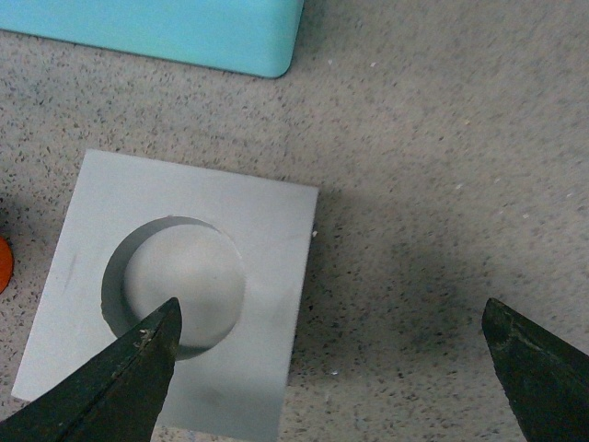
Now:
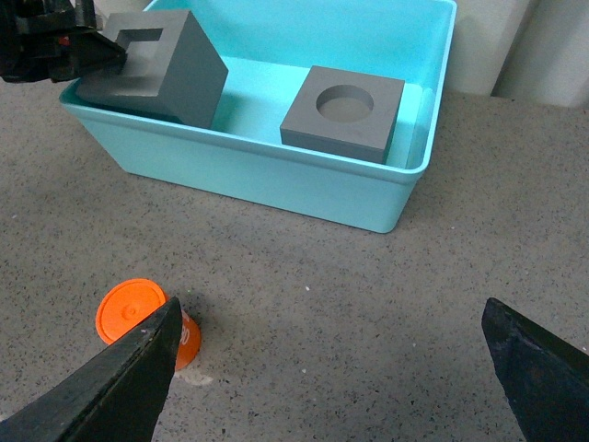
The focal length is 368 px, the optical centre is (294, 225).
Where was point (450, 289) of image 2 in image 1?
[365, 153]
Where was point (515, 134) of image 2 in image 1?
out of view
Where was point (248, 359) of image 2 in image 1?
hidden
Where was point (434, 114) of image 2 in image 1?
out of view
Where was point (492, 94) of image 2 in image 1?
out of view
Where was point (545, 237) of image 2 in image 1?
[495, 69]
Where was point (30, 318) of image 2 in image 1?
out of view
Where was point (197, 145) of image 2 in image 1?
out of view
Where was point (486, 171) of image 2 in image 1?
out of view
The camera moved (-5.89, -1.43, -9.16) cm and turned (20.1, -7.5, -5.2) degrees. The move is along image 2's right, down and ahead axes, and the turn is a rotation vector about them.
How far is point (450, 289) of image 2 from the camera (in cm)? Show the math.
In image 1: (365, 153)
Lens distortion: small
With the camera's turn undone = (365, 153) rotated by (-20.1, 7.5, 5.2) degrees = (417, 293)
Disparity in x = 417 − 450 = -33 px
Pixels from centre = 417 − 294 = 123 px
Depth = (focal length × move right − pixels from centre × move ahead) ÷ disparity = (368 × (-5.89) − 123 × (-9.16)) ÷ (-33) = (-2167.52 − (-1126.68)) ÷ (-33) = -1040.84 ÷ (-33) = 31.5 cm
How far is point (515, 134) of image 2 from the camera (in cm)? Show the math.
In image 1: out of view, so can't triangulate
Depth ≈ 39.7 cm
